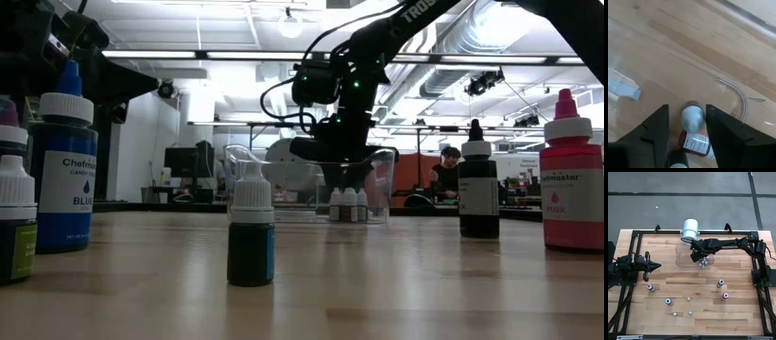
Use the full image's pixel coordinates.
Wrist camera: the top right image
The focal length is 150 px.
What planar move lines the claw up with the grey-capped small food coloring bottle at (692,116), no forward motion? I need it in centimetres. Answer: right 0.4 and down 1.3
How far does the hand have to reach forward to get level with the grey-capped small food coloring bottle at (692,116)? I need it in centimetres. Digits only. Answer: 1.3
